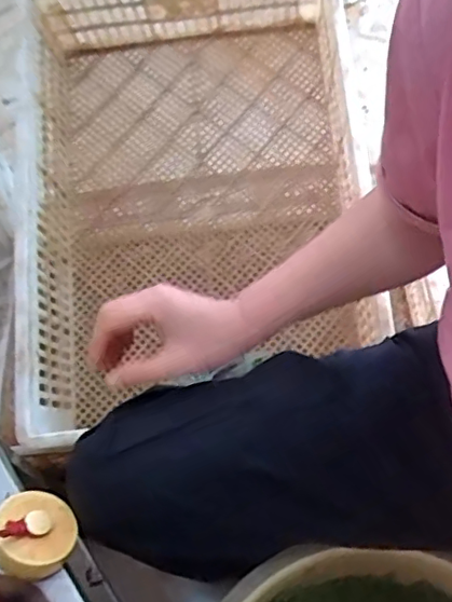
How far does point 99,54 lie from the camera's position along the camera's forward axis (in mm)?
1057

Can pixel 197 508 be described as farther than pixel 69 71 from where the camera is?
No

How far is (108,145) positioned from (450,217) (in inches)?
30.19

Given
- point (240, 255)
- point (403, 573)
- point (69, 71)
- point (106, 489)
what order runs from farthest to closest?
point (69, 71) > point (240, 255) > point (403, 573) > point (106, 489)

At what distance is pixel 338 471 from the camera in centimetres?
51.2

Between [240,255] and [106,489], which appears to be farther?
[240,255]

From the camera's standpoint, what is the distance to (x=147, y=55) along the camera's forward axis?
3.436ft

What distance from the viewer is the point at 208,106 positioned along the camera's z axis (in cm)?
100.8

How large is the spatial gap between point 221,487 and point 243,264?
47.0 cm

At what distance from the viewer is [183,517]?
0.502m

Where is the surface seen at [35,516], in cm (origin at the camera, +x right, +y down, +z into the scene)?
(-15.0, 16.9, 50.2)

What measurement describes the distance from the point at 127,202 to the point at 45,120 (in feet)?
0.547

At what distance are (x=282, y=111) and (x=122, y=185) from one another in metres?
0.281

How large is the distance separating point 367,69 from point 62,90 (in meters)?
0.795

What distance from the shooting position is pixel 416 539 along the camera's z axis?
526mm

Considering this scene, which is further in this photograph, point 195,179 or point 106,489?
point 195,179

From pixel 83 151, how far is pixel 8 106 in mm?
697

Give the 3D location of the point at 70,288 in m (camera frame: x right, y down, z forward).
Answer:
(-0.228, -0.018, 0.932)

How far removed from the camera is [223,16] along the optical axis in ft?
3.222

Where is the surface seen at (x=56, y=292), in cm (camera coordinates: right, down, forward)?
(-23.8, -1.2, 89.0)

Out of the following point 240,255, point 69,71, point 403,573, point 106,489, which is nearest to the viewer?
point 106,489

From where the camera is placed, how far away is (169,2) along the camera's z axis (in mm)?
932

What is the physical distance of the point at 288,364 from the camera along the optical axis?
54.6 cm
